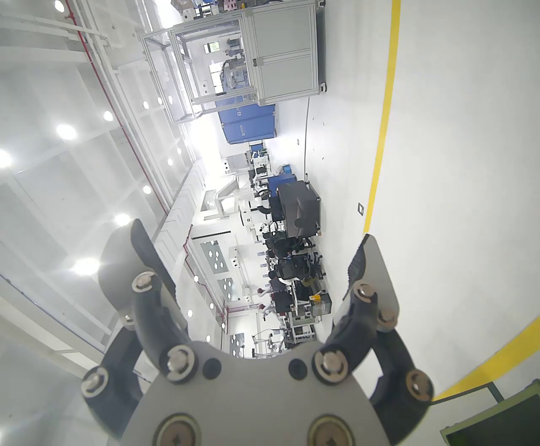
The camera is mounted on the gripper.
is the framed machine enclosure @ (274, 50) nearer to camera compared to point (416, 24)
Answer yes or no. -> No.
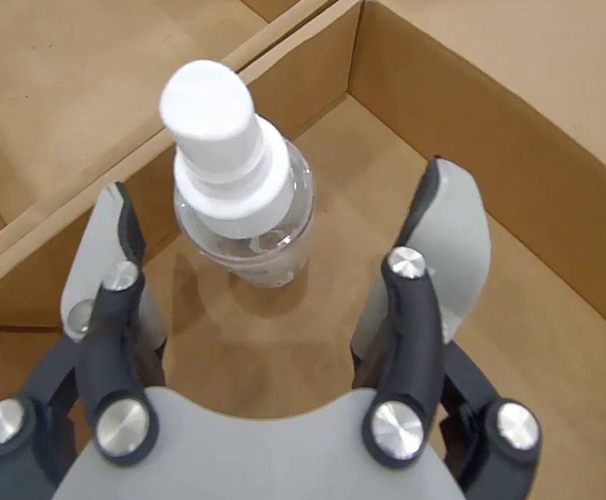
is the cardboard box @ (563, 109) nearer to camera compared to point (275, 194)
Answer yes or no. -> No.
